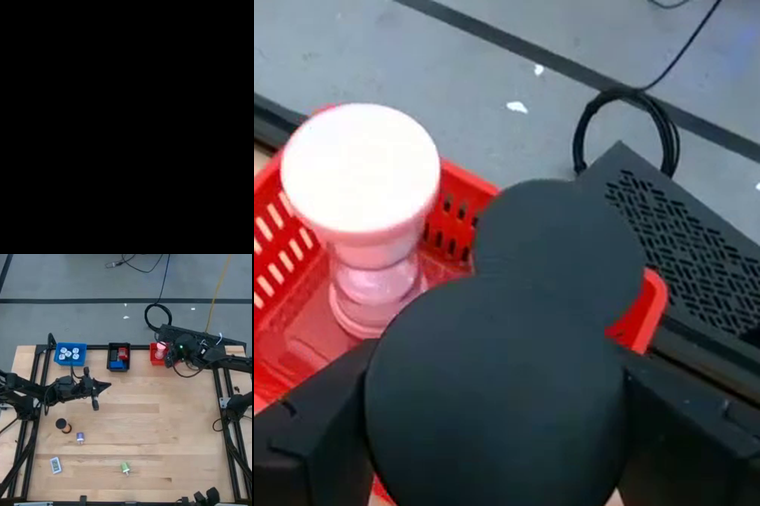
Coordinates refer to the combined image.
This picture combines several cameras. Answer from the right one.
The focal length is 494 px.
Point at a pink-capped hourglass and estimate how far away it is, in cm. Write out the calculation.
Location: (362, 204)
Edges: (318, 236), (438, 187)
Apparent size = √((438 - 318)² + (236 - 187)²) = 130 px
True size ≈ 3.6 cm
Distance from the camera = focal length × true size / apparent size = 494 × 3.6 / 130 = 13.7 cm
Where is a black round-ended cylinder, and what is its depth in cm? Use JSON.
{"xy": [504, 363], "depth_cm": 8.7}
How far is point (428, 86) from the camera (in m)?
1.47
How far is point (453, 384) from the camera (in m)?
0.09
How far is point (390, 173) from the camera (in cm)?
13.8
